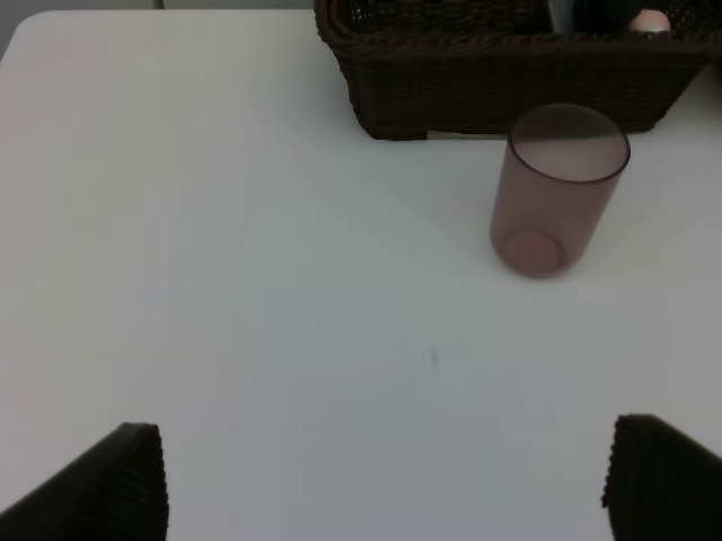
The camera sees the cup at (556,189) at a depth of 371mm.
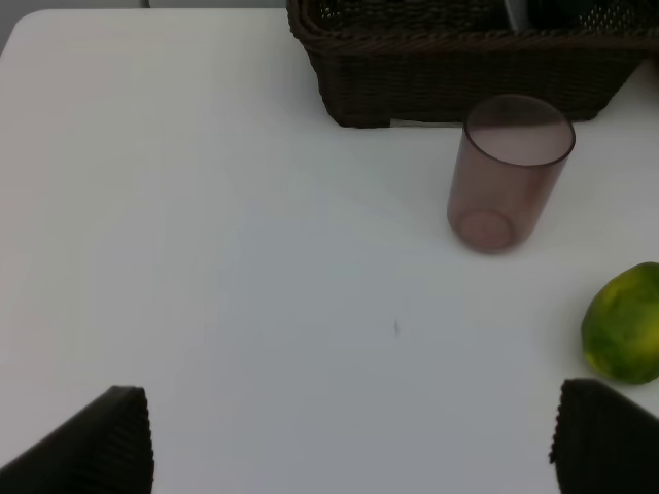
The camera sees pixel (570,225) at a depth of 461mm.
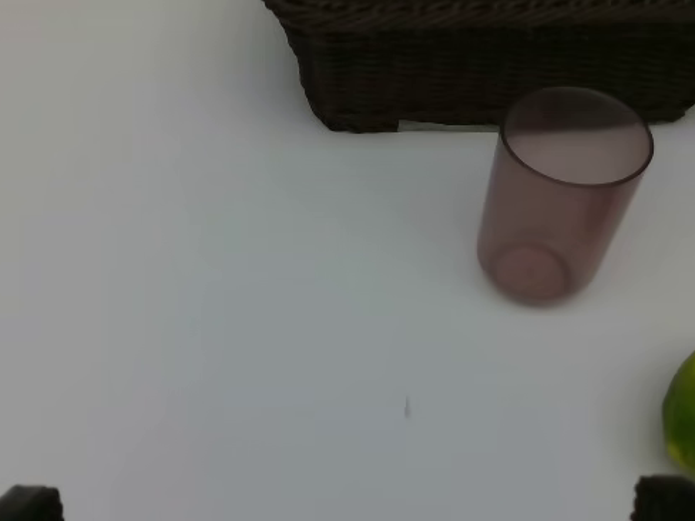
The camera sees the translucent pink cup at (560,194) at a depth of 376mm.
